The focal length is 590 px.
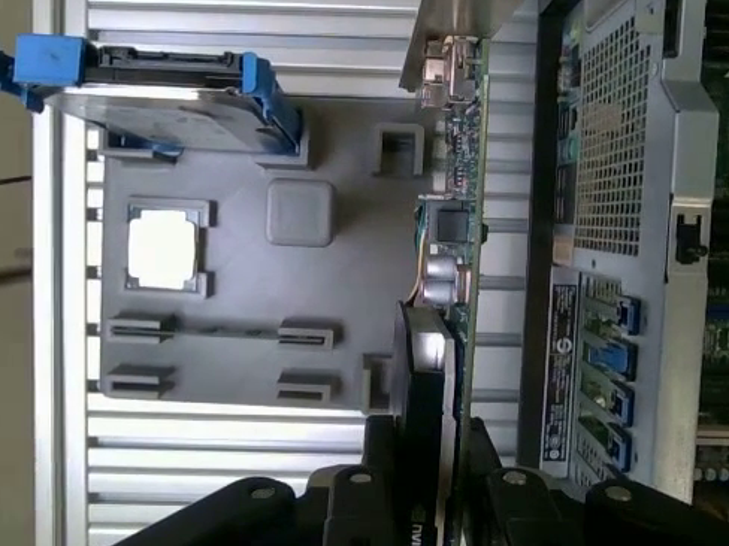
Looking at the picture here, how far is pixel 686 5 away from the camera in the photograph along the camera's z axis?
0.231 m

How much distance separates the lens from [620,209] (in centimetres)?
27.1

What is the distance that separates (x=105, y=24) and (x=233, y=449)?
0.299 m

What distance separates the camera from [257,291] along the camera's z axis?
15.54 inches

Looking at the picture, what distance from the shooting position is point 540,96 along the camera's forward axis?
36.6 centimetres

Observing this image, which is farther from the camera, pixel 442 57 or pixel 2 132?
pixel 2 132

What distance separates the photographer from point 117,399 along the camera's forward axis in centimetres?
40.9

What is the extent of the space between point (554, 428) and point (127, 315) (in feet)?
0.954

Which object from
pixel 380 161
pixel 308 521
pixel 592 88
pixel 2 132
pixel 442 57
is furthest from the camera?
pixel 2 132

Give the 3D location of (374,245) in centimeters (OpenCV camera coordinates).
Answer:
(0.7, -1.9, 39.2)

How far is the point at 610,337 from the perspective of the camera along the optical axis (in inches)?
12.68

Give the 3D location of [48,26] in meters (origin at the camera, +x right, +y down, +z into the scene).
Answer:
(-0.207, -0.162, 0.385)

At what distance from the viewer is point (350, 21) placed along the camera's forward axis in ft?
1.260

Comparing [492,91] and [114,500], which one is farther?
[114,500]

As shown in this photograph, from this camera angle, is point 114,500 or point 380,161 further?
point 114,500

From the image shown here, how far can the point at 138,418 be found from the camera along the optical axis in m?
0.411

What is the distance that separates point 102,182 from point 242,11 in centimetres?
14.7

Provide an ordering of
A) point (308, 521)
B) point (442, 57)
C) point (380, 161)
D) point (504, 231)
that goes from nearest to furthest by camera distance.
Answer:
1. point (308, 521)
2. point (442, 57)
3. point (380, 161)
4. point (504, 231)

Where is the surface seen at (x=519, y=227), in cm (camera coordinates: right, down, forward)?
(10.4, -3.1, 39.3)

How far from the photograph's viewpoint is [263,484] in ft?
0.370

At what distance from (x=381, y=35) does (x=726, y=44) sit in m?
0.220

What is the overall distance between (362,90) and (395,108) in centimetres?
2.5

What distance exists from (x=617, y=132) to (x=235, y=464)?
1.055 ft
